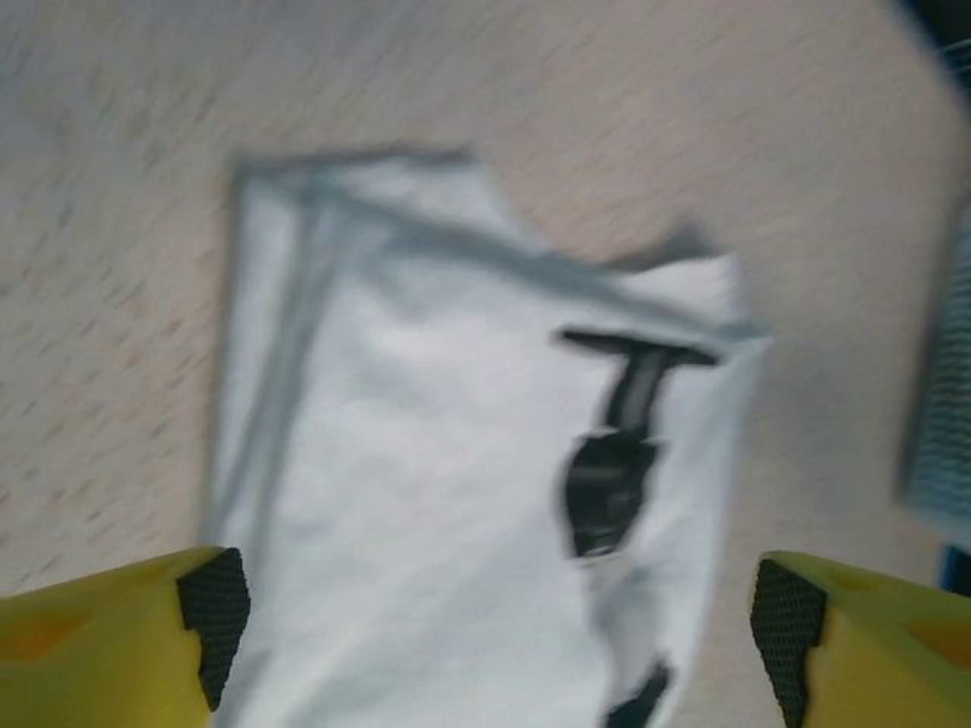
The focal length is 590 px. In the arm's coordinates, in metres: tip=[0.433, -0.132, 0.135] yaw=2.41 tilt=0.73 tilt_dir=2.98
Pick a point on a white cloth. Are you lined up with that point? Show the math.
White cloth: at (405, 408)
Going straight down, the gripper lands at: (282, 446)
Error right in the image ≈ 0.038 m
Error up in the image ≈ 0.009 m
Image right, in the arm's axes = (cos(yaw), sin(yaw)) = (cos(2.41), sin(2.41)) = (-0.744, 0.668)
Image up, in the arm's axes = (-sin(yaw), cos(yaw)) = (-0.668, -0.744)
Move = error right * image right + error up * image up = 0.038 * (-0.744, 0.668) + 0.009 * (-0.668, -0.744) = (-0.034, 0.019) m
Target = tip + move = (0.433, -0.132) + (-0.034, 0.019) = (0.399, -0.113) m
Distance to move = sqrt((-0.034)^2 + 0.019^2) = 0.039 m
Lined up (within 0.02 m)? 0.039 >= 0.02, so no
